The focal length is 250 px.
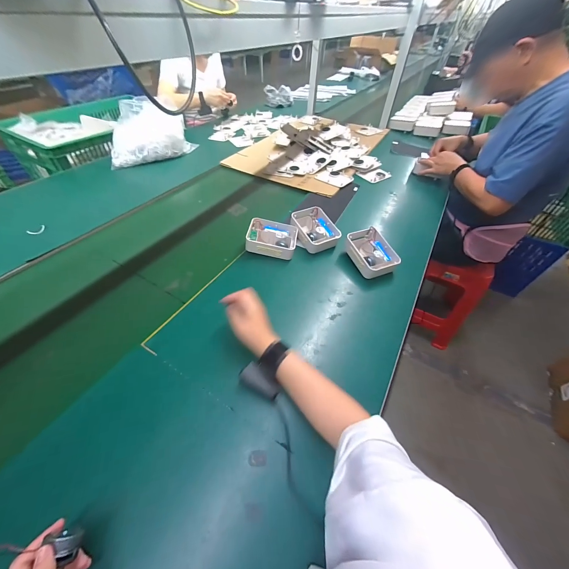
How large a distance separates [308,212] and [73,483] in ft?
2.321

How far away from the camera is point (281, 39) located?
1.612 ft

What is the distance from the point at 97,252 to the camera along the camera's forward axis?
2.236 feet

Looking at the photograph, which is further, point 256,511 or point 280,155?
point 280,155

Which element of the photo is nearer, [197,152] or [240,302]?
[240,302]

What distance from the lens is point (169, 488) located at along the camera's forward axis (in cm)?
35.9

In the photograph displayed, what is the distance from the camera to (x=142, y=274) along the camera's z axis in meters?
0.604

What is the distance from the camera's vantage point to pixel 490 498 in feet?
2.970

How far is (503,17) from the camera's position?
0.713 m

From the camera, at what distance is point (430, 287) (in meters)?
1.293

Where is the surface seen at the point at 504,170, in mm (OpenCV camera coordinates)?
(648, -337, 731)

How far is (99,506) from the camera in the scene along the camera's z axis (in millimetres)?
330

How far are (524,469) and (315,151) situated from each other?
1455 millimetres

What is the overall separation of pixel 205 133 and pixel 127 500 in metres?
1.348

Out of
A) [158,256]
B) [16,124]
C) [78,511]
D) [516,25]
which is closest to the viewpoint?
[78,511]

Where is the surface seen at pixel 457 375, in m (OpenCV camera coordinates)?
(0.822, 0.431, 1.181)

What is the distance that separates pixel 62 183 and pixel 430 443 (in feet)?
5.779

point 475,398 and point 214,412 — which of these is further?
point 475,398

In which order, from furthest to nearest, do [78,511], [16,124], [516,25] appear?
[16,124]
[516,25]
[78,511]

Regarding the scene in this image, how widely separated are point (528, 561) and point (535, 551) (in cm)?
3.9

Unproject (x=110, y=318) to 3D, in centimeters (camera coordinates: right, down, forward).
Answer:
(-39.5, 7.8, 56.4)

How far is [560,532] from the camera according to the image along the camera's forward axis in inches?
31.66
